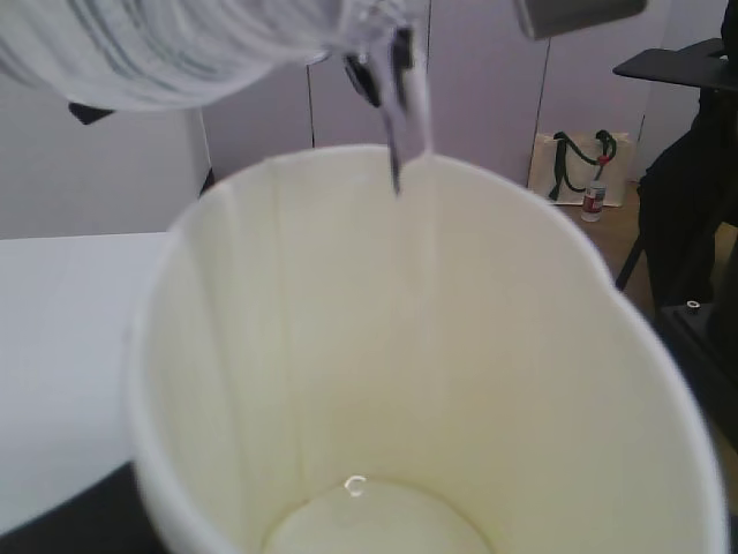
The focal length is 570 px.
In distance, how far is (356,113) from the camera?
1.97m

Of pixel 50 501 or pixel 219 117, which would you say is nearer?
pixel 50 501

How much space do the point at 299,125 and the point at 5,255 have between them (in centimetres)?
160.5

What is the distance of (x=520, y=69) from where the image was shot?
1921 mm

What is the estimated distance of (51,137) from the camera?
0.96m

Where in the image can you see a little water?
(381, 526)

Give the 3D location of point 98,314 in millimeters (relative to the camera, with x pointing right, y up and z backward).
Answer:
(-183, -38, -387)

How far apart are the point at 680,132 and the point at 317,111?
51.89 inches

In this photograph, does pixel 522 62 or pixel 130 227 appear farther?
pixel 522 62

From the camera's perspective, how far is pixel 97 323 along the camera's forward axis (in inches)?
14.90

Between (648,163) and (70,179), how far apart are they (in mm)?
1943

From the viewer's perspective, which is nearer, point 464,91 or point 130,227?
point 130,227

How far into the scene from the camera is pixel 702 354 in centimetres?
31.3

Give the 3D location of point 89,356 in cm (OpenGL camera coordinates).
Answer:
(-17.2, -6.0, -35.1)

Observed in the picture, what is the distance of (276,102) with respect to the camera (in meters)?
1.94

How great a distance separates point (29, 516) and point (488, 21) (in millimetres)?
1883

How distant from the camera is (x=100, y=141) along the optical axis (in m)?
1.15

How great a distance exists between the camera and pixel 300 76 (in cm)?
190.3
